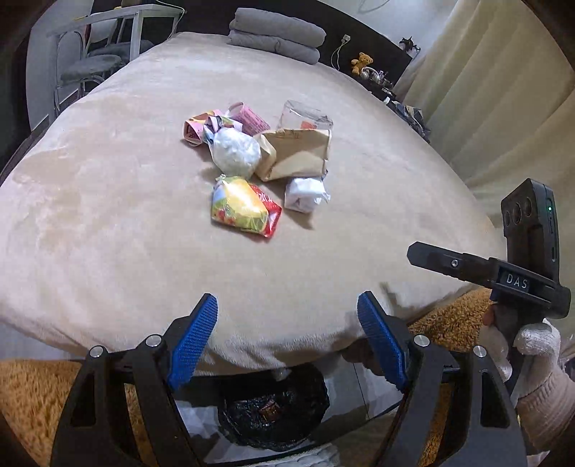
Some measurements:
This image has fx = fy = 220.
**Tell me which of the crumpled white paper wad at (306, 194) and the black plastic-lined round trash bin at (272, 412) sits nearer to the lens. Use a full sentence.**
Checking the crumpled white paper wad at (306, 194) against the black plastic-lined round trash bin at (272, 412), the one with less depth is the crumpled white paper wad.

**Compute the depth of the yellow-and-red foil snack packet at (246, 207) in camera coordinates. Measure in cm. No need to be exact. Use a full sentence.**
From where the picture was taken, the yellow-and-red foil snack packet at (246, 207) is about 19cm away.

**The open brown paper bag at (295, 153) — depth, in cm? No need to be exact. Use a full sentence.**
The z-distance from the camera to the open brown paper bag at (295, 153) is 22cm.

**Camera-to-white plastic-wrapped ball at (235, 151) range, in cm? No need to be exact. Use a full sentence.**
The range from the camera to the white plastic-wrapped ball at (235, 151) is 19cm.

